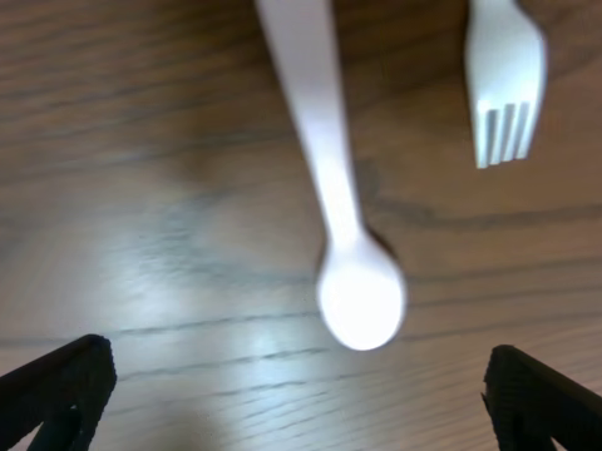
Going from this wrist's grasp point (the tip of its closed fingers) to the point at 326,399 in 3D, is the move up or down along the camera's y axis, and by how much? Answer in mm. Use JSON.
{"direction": "down", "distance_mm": 46}

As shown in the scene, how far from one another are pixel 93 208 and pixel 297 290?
85 millimetres

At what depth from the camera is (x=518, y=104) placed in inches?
5.88

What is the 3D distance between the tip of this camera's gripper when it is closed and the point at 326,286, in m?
0.076

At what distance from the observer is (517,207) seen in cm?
16.7

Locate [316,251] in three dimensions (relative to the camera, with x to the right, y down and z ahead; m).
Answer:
(0.006, 0.010, 0.165)

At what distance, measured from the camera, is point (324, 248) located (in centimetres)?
16.5

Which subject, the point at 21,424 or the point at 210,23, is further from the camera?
the point at 210,23

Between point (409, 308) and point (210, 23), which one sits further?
point (409, 308)

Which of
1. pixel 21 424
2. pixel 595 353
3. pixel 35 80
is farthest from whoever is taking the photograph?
pixel 595 353

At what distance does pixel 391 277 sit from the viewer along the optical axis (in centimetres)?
17.1

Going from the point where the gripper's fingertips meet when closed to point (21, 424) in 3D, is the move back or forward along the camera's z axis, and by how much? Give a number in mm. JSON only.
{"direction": "back", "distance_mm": 28}

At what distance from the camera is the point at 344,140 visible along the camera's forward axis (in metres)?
0.152

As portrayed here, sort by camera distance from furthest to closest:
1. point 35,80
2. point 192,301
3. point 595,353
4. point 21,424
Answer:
point 595,353, point 192,301, point 35,80, point 21,424

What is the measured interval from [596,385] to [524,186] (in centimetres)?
11.5

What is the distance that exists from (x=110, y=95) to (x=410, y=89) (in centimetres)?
10.7

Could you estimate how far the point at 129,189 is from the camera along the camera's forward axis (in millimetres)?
150

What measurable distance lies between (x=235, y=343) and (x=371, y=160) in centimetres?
9.5

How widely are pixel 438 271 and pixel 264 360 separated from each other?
0.084m

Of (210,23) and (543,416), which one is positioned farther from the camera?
(210,23)

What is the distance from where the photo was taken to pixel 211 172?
151 millimetres

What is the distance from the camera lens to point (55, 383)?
0.076m

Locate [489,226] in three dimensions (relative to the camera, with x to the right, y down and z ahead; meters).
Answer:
(0.078, 0.000, 0.169)

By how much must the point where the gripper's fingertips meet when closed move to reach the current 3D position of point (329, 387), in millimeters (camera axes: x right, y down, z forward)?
(14, 40, 90)

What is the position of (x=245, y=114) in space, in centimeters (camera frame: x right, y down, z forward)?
(-2.0, -4.0, 14.6)

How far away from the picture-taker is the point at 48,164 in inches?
5.68

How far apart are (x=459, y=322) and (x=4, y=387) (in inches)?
6.56
